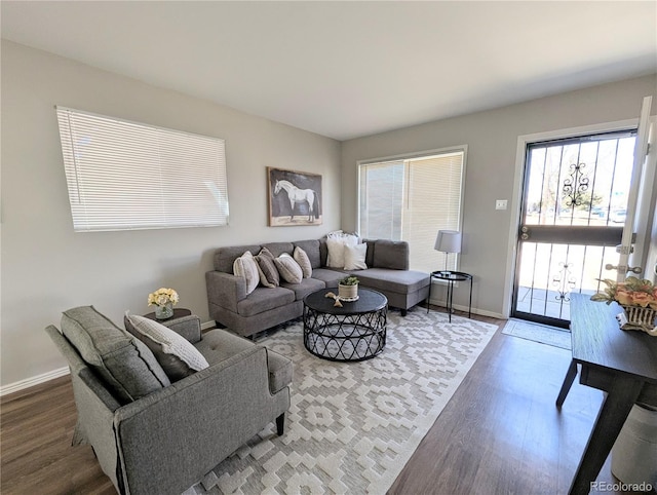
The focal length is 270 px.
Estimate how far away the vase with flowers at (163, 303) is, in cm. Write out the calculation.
Opposite edges: (163, 287), (163, 320)
Actual span ≈ 27.2 cm
Span in pixels = 320 - 287 = 33 px
Distance = focal length * actual span / span in pixels = 270 * 27.2 / 33 = 222.5 cm
